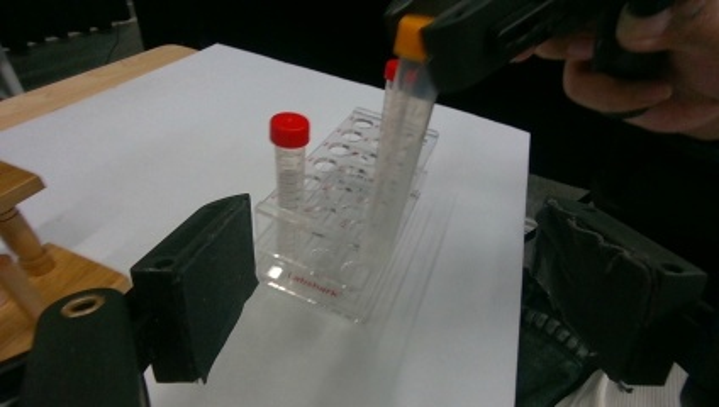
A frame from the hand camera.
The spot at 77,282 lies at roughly 23 cm from the camera.
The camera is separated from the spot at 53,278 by 23 cm.
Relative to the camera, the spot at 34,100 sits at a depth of 44 cm.
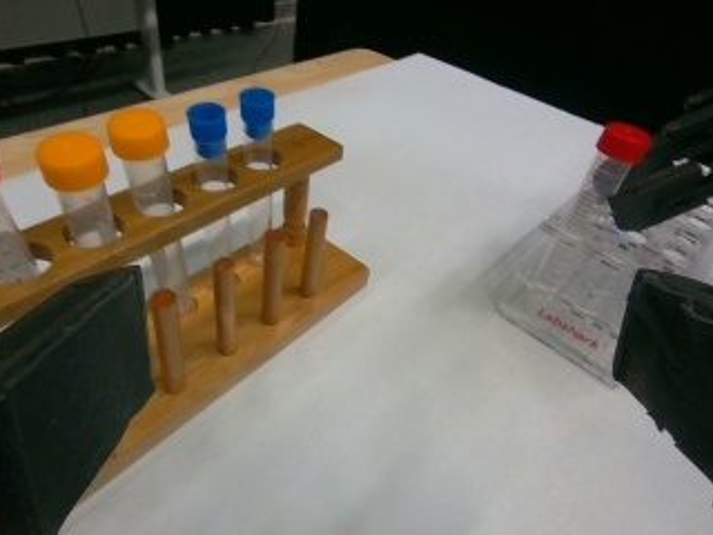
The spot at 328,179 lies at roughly 40 cm from the camera.
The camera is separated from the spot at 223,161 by 21 cm.
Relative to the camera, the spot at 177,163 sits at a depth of 38 cm.
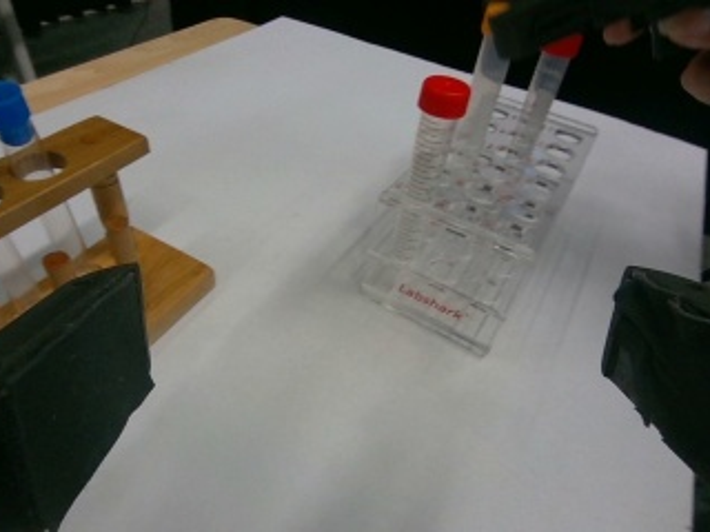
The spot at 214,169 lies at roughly 36 cm from the camera.
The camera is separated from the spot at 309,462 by 21 cm.
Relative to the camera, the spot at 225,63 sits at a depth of 50 cm.
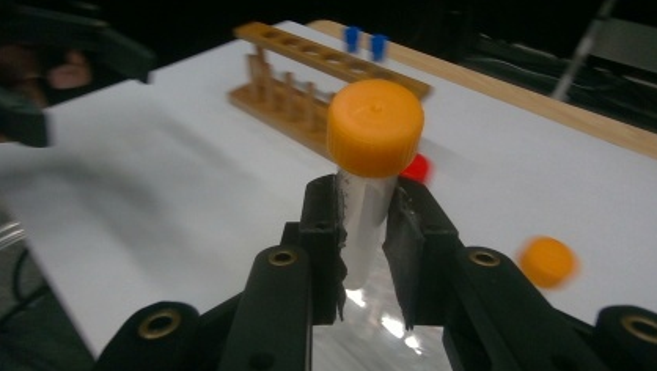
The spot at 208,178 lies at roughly 35 cm from the camera.
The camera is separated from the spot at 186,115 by 43 cm.
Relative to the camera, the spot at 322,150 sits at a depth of 37 cm.
